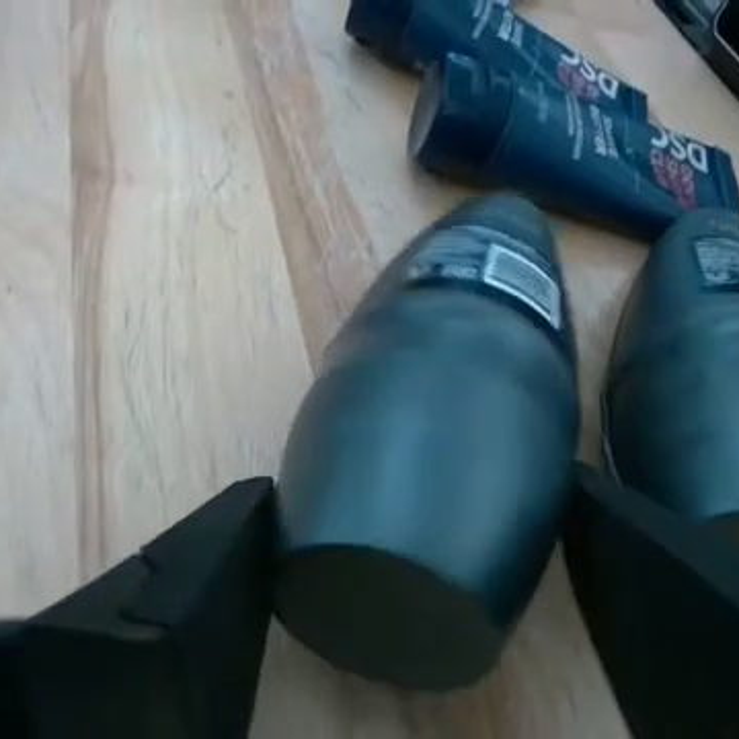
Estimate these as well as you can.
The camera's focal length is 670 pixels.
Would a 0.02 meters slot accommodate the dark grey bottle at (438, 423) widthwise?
nope

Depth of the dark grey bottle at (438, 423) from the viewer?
Its depth is about 3.6 inches.

